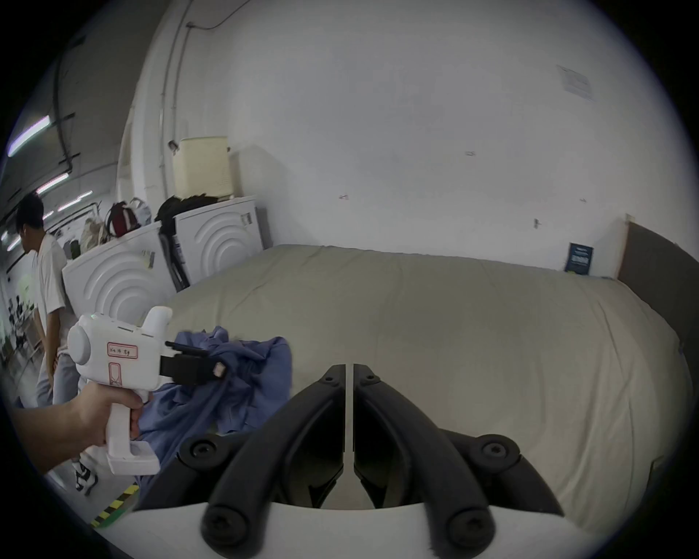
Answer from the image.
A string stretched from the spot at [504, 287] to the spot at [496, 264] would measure 0.235 meters.
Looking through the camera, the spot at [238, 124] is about 1.149 meters away.
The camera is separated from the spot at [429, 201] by 0.871 meters.
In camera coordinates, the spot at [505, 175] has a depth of 0.654 meters.
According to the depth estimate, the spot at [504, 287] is 0.545 meters from the camera.
